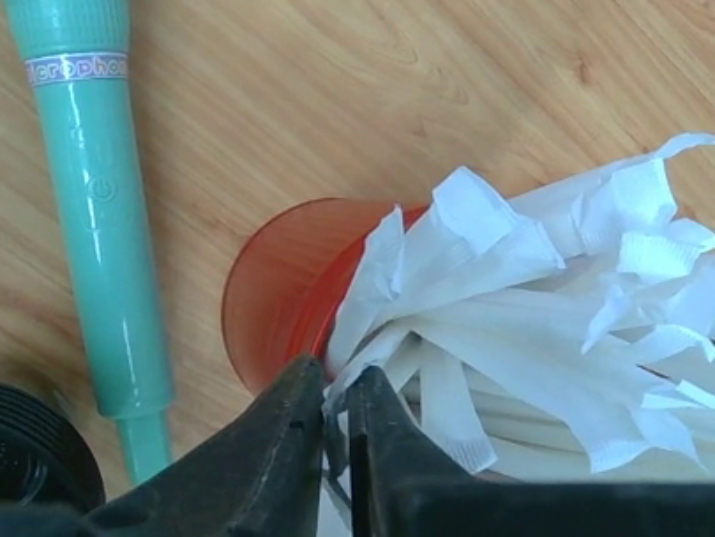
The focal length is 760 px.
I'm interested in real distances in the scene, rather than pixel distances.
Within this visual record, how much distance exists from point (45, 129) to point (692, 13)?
0.328 meters

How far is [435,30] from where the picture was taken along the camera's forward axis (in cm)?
35.6

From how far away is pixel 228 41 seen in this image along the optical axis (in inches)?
12.90

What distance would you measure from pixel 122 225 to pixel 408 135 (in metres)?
0.140

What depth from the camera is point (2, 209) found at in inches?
12.08

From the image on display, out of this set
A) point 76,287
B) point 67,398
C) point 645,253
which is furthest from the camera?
point 67,398

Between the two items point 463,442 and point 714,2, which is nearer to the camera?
point 463,442

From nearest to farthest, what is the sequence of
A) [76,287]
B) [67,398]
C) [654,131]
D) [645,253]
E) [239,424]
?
[239,424], [645,253], [76,287], [67,398], [654,131]

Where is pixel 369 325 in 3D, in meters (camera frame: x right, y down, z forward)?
(0.003, 0.012, 0.161)

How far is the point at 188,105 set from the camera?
1.068 ft

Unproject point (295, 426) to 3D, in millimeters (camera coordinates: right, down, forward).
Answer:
(-9, 23, 109)

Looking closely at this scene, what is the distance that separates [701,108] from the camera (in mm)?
408

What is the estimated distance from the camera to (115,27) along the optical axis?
0.928ft

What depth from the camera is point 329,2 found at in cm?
34.0

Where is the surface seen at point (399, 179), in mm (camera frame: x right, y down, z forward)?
(20, -42, 358)

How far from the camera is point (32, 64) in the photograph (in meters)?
0.278

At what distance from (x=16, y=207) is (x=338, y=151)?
0.454 feet

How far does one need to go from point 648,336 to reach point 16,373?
0.855 feet

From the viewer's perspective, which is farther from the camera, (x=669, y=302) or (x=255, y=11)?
(x=255, y=11)

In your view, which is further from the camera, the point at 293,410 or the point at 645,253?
the point at 645,253

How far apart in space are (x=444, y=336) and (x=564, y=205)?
3.6 cm

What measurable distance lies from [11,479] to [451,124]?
9.54 inches

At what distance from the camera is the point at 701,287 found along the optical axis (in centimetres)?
15.9
